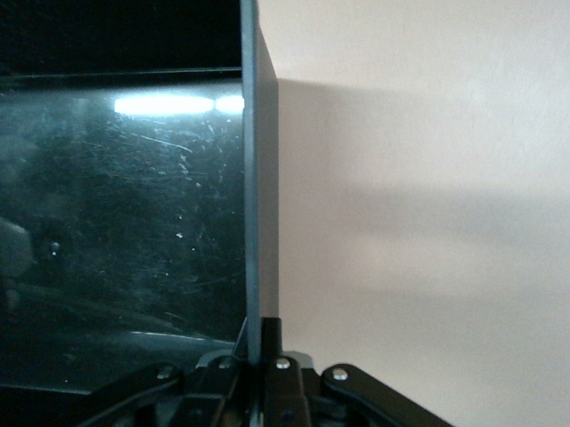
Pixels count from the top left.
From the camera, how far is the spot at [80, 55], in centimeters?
18.6
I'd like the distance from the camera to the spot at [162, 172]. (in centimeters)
22.4
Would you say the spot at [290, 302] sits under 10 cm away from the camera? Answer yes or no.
no
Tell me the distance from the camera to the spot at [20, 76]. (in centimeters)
22.1
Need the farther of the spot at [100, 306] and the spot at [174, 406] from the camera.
spot at [100, 306]
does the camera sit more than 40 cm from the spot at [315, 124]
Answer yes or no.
no
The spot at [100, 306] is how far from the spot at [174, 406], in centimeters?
17.4
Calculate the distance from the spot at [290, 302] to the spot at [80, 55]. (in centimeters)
19.7
